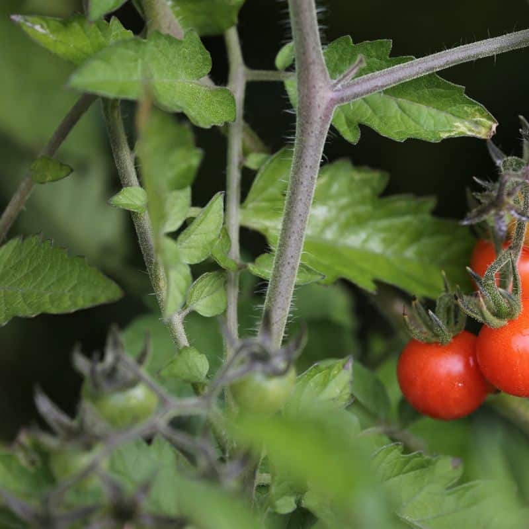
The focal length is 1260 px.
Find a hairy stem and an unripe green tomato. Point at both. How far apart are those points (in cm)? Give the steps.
Hairy stem: pixel (233, 179), depth ≈ 29.0 cm
Unripe green tomato: pixel (123, 405), depth ≈ 21.5 cm
Offset in the image plane ≈ 4.4 cm
Depth offset = 29.0 - 21.5 = 7.5 cm
Straight-line distance = √(offset in the image plane² + depth offset²) = √(4.4² + 7.5²) = 8.7 cm
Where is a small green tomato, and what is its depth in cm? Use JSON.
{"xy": [262, 392], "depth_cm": 22.1}
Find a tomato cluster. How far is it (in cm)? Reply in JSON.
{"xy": [518, 339], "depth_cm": 27.1}
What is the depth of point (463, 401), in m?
0.29
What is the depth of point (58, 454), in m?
0.21
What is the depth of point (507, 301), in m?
0.27
